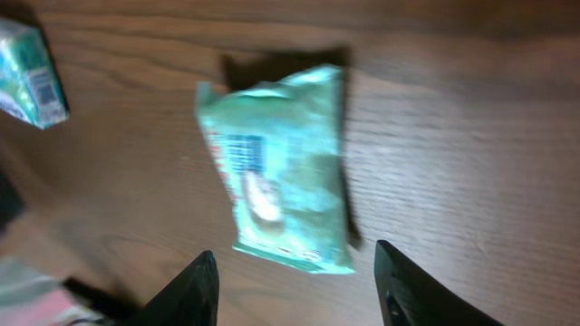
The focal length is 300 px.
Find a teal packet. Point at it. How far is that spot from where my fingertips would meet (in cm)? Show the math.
Where the fingertips would meet: pixel (286, 269), depth ~ 9.5 cm
Teal packet: pixel (270, 125), depth ~ 13.3 cm
Forward = object depth - fingertip depth = 13.3 - 9.5 = 3.8 cm
Right of the fingertips ~ -0.7 cm
Down from the fingertips ~ -5.1 cm
Distance = sqrt(forward**2 + right**2 + down**2) = sqrt(3.8**2 + (-0.7)**2 + (-5.1)**2) = 6.4 cm
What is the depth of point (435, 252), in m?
0.161
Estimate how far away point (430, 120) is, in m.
0.127
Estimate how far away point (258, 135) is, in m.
0.135
